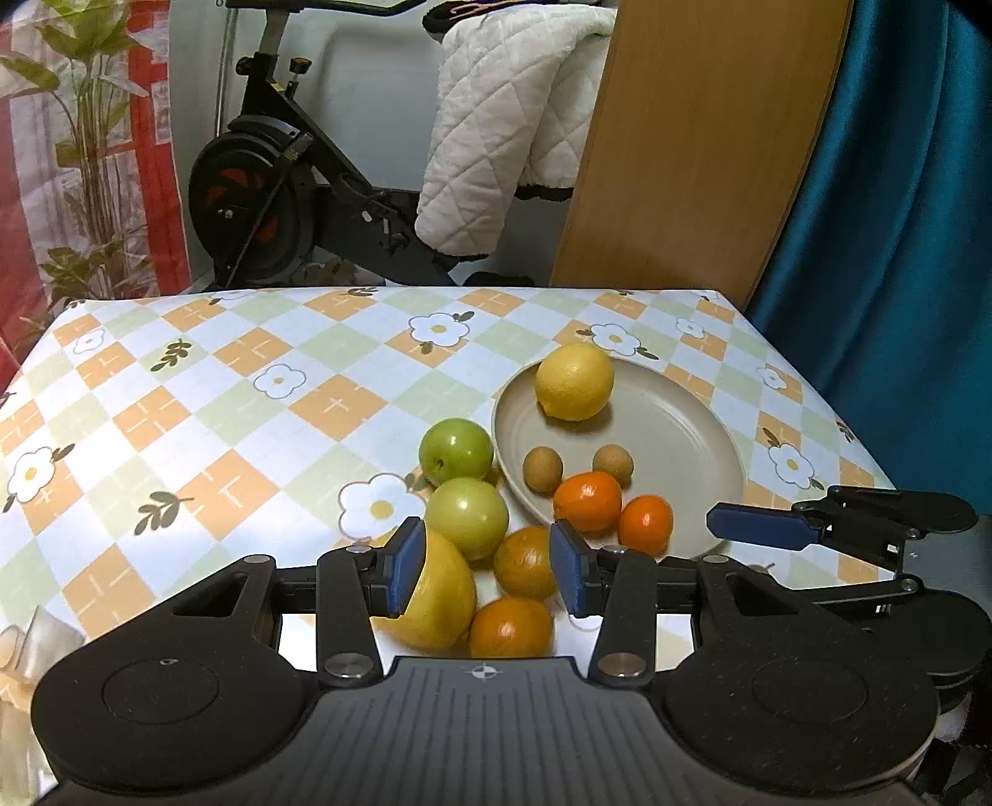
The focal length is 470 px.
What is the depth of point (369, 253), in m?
1.108
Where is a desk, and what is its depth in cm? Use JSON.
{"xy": [217, 403], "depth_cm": 32.2}
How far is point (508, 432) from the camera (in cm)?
33.1
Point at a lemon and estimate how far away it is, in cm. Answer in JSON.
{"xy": [575, 382], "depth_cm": 33.2}
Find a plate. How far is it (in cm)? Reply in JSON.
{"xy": [682, 434], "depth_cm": 36.4}
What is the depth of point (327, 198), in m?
1.033
